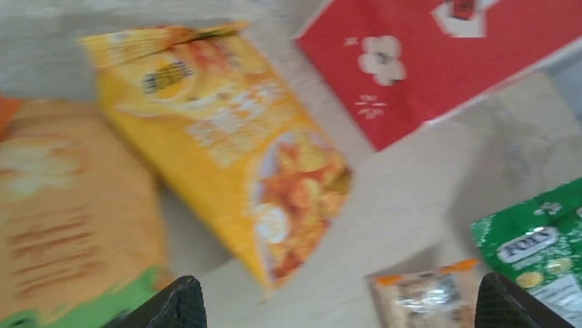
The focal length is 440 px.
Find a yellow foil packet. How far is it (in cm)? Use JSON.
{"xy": [219, 140], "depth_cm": 22.3}
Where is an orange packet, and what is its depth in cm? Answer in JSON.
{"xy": [55, 203], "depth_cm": 17.5}
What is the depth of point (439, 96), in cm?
28.5
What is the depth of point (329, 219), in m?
0.264
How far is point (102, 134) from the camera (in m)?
0.198
